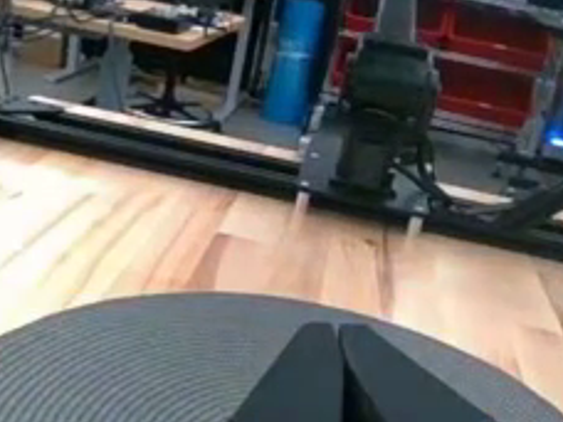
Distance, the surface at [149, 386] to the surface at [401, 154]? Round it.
about 16 inches
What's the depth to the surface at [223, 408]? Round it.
about 17 inches
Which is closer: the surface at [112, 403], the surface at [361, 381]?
the surface at [361, 381]
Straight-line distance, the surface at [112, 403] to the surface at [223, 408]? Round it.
about 2 inches
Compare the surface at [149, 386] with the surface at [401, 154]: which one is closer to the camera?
the surface at [149, 386]
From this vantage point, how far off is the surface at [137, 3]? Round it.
about 96 inches
